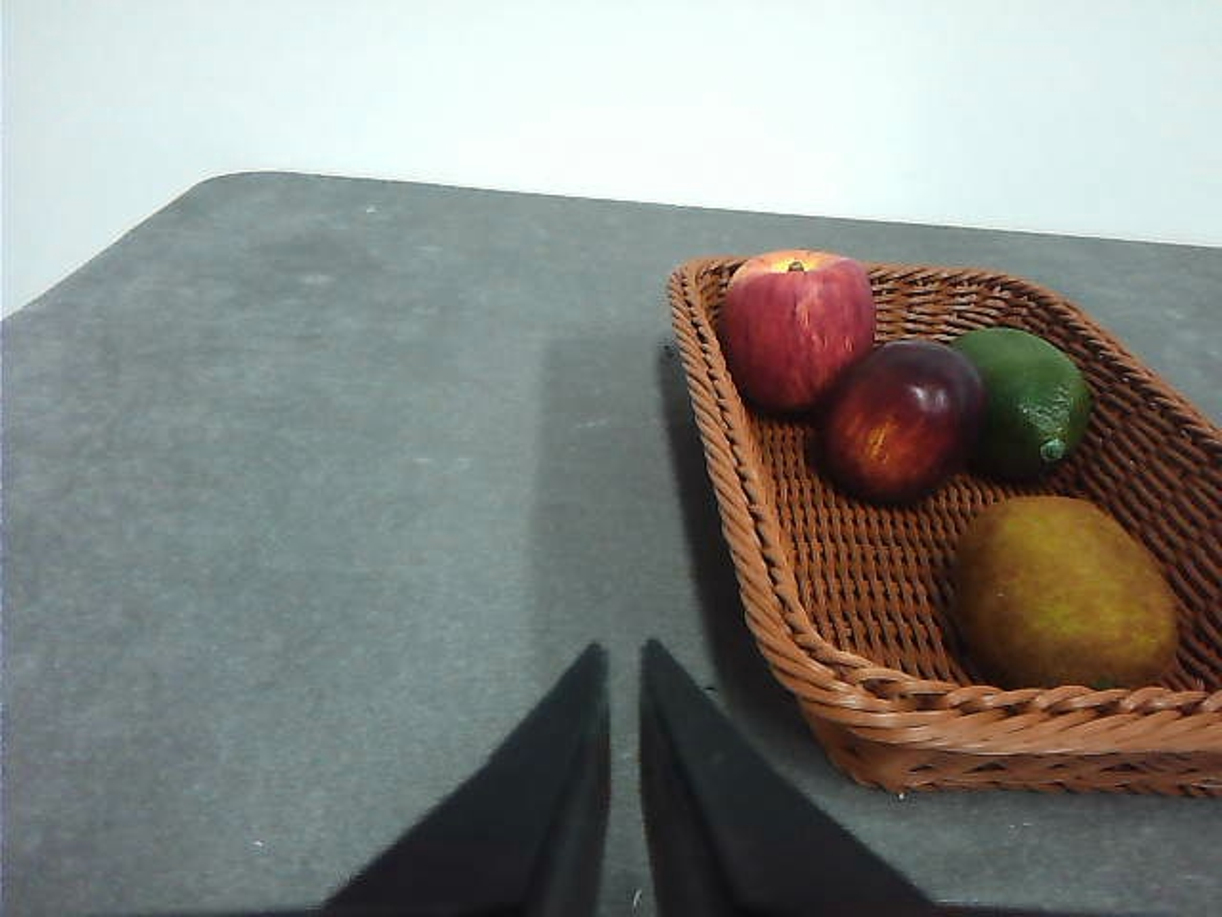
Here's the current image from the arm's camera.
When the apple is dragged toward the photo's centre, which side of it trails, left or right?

right

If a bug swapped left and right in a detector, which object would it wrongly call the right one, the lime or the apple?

the apple

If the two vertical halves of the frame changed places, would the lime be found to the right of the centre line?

no

